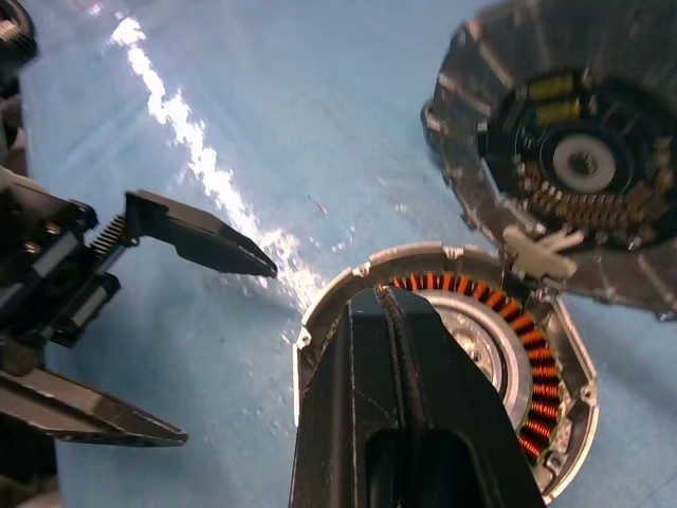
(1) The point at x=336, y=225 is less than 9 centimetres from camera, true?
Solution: No
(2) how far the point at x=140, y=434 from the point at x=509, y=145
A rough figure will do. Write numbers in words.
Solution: Fifteen centimetres
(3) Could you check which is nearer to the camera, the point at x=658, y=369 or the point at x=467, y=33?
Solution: The point at x=467, y=33
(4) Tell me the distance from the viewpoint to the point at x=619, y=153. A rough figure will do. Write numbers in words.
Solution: Ten centimetres
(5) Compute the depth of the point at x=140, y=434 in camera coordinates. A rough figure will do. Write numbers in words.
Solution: Fourteen centimetres
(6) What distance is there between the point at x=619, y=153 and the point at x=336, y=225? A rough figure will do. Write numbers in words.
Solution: Fourteen centimetres
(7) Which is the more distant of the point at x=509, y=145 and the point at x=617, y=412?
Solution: The point at x=617, y=412
